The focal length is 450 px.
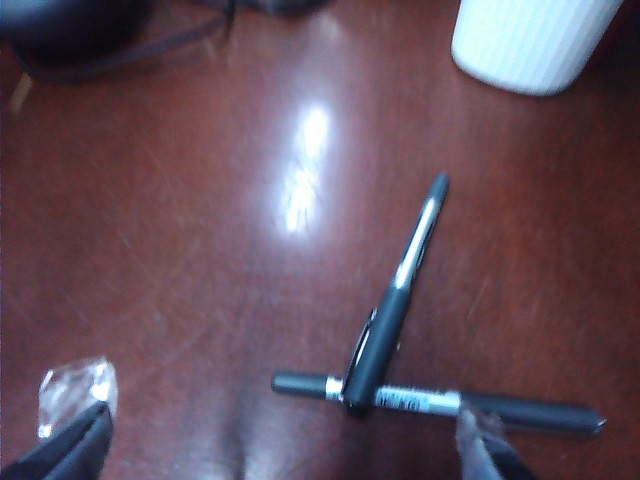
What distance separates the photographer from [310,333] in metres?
0.212

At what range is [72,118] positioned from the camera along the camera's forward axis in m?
0.280

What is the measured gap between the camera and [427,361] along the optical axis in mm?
205

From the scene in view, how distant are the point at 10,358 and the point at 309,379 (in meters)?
0.136

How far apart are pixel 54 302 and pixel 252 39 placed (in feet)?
0.698

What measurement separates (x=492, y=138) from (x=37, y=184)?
0.862 feet

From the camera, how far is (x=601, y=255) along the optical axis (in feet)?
0.765

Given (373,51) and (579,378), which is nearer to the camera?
(579,378)

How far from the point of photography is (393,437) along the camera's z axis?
189mm

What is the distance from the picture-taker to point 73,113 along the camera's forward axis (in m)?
0.282

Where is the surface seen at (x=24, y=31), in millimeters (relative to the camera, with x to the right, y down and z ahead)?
(-177, -122, 264)

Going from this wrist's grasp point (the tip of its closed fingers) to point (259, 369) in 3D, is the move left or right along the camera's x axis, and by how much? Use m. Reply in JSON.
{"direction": "left", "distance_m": 0.022}

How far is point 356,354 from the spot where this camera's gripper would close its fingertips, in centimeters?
11.0

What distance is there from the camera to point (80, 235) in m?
0.238

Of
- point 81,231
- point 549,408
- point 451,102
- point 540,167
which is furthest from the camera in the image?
point 451,102

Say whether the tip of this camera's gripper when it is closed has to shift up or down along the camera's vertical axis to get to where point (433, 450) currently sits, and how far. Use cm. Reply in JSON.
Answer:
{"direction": "down", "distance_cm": 4.8}

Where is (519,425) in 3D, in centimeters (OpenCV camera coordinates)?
(7.8, 7.6, 18.7)

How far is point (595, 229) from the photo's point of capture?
241mm

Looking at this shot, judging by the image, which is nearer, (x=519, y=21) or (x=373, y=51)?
(x=519, y=21)

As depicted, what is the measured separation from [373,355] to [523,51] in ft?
0.649

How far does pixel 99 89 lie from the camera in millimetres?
293

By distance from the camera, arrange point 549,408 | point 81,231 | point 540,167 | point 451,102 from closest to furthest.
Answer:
point 549,408 → point 81,231 → point 540,167 → point 451,102

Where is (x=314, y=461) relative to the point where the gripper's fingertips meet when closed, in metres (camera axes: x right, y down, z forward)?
(0.004, 0.052, 0.090)

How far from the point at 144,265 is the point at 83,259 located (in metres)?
0.031

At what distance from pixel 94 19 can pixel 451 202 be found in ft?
0.806

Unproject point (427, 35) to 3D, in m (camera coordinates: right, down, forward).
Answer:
(0.070, -0.145, 0.321)

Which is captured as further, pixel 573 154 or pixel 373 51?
pixel 373 51
